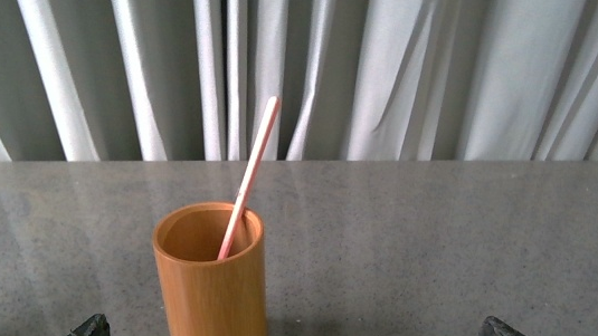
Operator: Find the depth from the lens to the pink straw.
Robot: 32.6 centimeters.
